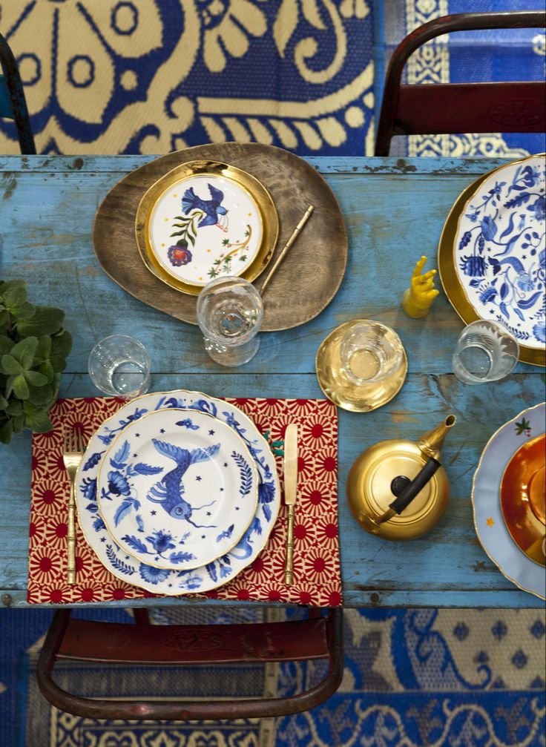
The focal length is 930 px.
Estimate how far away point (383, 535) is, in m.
1.32
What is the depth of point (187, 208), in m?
1.39
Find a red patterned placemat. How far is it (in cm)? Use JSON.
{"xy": [249, 578], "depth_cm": 132.9}
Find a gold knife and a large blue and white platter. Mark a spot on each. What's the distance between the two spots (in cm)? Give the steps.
Gold knife: at (290, 496), depth ≈ 132.5 cm
Large blue and white platter: at (211, 568), depth ≈ 132.1 cm
Gap in the image plane ≈ 15.2 cm
Depth gap = 132.5 − 132.1 = 0.4 cm
Straight-line distance = √(gap in the image plane² + depth gap²) = √(15.2² + 0.4²) = 15.2 cm
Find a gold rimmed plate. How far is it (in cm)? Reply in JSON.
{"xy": [205, 225], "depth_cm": 139.1}
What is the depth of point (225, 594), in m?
1.32
